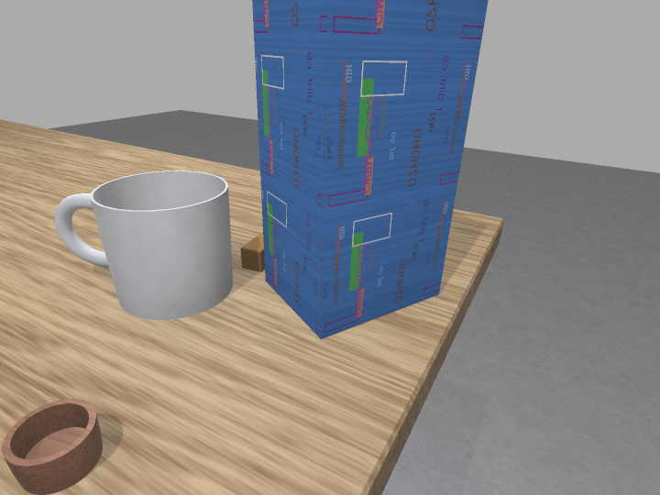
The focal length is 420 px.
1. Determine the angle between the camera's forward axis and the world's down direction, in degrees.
about 64 degrees
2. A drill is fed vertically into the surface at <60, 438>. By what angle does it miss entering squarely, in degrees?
about 0 degrees
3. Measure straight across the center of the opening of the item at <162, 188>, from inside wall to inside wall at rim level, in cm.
about 7.7 centimeters
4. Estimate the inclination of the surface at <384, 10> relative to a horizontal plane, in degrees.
about 90 degrees
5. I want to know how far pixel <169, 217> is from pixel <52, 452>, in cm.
about 11.9 centimeters
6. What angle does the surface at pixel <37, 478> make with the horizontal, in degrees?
about 88 degrees
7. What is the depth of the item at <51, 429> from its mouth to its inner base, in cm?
about 1.3 centimeters
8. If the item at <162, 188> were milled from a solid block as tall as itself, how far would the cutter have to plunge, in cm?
about 6.9 centimeters
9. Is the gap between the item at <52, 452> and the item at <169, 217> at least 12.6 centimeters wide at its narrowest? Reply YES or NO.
NO
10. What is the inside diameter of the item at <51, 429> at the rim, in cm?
about 2.6 centimeters
